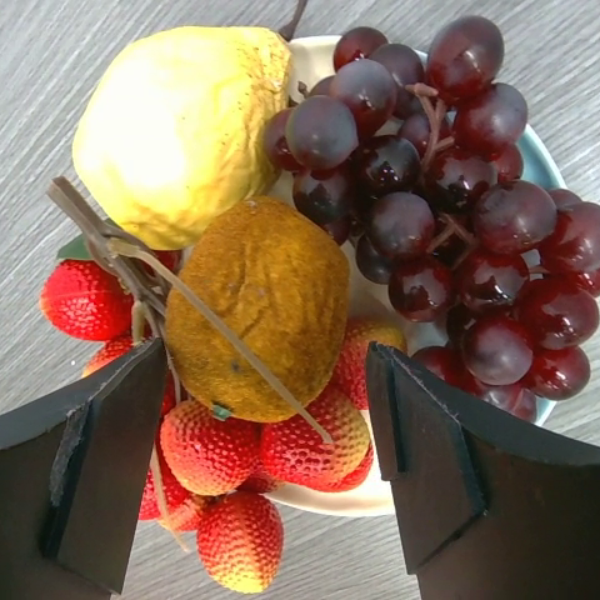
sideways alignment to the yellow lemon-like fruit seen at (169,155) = Left: 3.0 cm
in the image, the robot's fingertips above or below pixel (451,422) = Above
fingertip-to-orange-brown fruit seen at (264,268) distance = 2.9 cm
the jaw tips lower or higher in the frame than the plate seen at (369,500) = Higher
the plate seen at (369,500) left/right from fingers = Right: 4.6 cm
